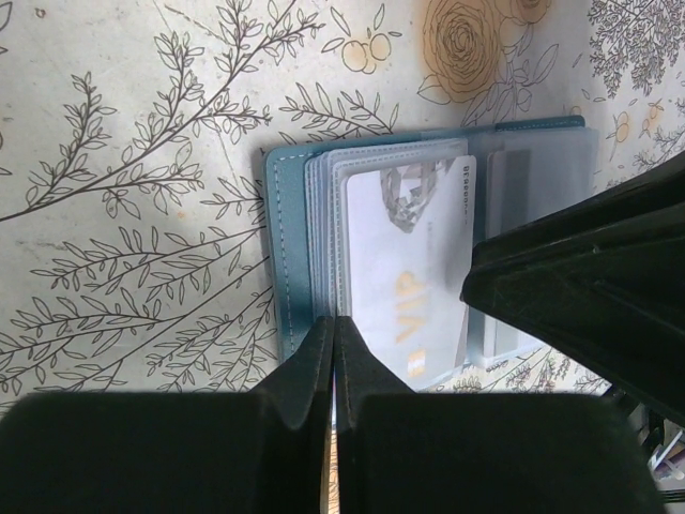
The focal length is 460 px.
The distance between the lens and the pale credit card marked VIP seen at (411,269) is 15.8 centimetres.
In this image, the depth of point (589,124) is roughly 21.8 centimetres.
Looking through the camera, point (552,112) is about 20.1 centimetres away.
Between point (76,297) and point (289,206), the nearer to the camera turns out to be point (76,297).
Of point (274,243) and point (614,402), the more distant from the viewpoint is point (614,402).
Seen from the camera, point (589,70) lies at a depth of 20.9 centimetres.
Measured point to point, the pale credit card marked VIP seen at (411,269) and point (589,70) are 13.6 centimetres apart.
